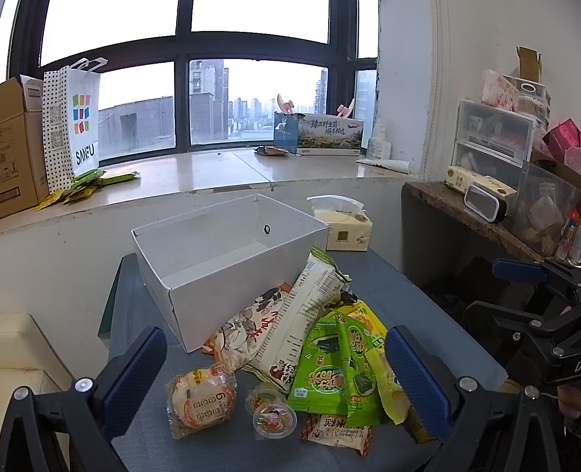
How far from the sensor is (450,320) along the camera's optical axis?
1.369 ft

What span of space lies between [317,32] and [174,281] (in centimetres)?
122.0

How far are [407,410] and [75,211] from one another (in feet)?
2.35

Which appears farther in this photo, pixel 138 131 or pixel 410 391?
pixel 138 131

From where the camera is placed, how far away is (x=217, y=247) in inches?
21.99

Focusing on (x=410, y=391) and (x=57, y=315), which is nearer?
(x=410, y=391)

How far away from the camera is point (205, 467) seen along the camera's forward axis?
0.19 meters

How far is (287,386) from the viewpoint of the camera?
0.938ft

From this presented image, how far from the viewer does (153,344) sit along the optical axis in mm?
91

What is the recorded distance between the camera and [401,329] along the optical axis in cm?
10.2

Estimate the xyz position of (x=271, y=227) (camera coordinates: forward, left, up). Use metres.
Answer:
(0.581, 0.041, 0.018)

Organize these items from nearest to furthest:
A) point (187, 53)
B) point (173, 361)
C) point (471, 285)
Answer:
1. point (173, 361)
2. point (187, 53)
3. point (471, 285)

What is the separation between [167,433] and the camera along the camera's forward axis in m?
0.22

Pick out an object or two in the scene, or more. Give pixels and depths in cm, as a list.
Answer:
- blue-grey cloth table (239, 469): 19.7 cm
- open white cardboard box (214, 292): 33.2 cm

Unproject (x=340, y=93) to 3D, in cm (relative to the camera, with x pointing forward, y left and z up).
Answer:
(114.2, -24.9, 69.3)

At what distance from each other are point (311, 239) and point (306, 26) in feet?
3.65

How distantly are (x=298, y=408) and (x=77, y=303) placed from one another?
0.65m

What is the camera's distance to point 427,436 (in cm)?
21.5
